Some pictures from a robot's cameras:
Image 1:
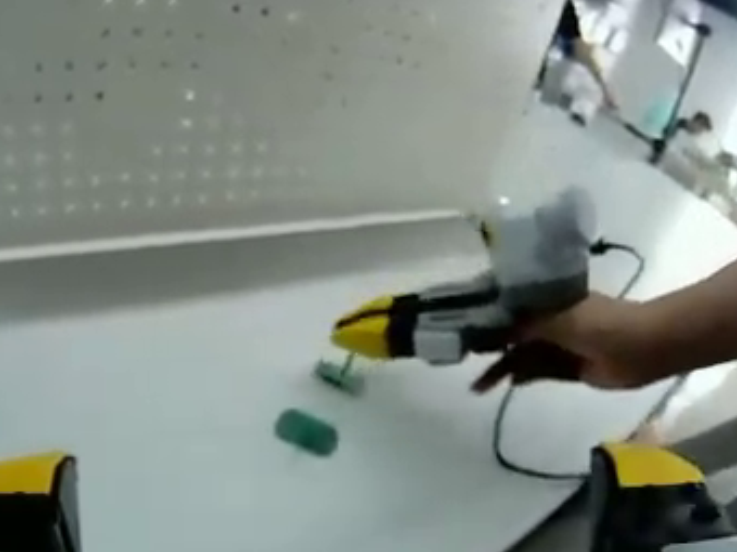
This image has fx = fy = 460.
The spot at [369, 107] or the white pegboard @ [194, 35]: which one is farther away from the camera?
the spot at [369, 107]
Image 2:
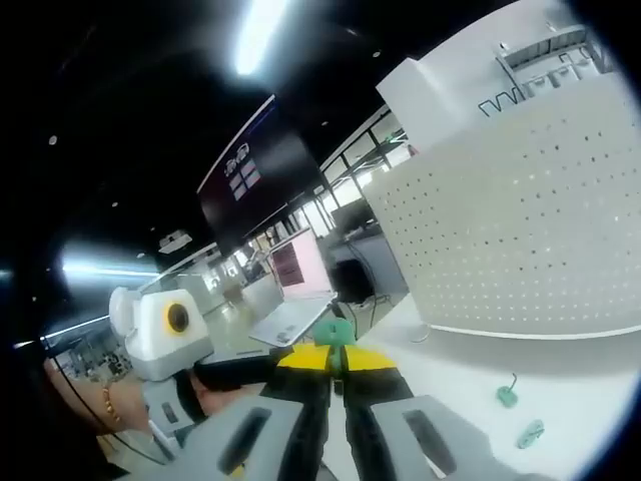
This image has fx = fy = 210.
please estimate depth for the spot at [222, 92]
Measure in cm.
163.1 centimeters
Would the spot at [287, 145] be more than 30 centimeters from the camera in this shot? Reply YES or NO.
YES
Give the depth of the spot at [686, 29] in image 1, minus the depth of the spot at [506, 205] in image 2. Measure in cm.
135.7 centimeters
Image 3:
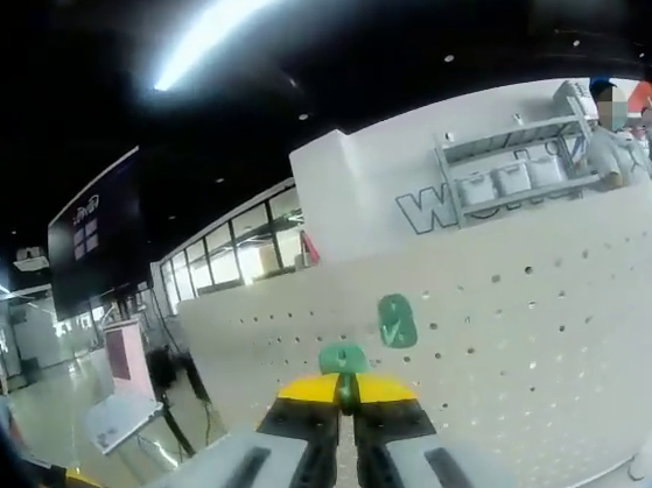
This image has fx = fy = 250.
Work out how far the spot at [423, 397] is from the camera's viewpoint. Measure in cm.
16.6 centimeters
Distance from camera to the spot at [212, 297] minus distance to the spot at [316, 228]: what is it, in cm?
-257.0 centimeters
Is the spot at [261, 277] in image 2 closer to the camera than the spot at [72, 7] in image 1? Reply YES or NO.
NO
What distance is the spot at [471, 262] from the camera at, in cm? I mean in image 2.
30.2 centimeters
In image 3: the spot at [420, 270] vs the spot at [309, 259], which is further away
the spot at [309, 259]
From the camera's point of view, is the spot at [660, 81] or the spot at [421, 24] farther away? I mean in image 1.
the spot at [660, 81]
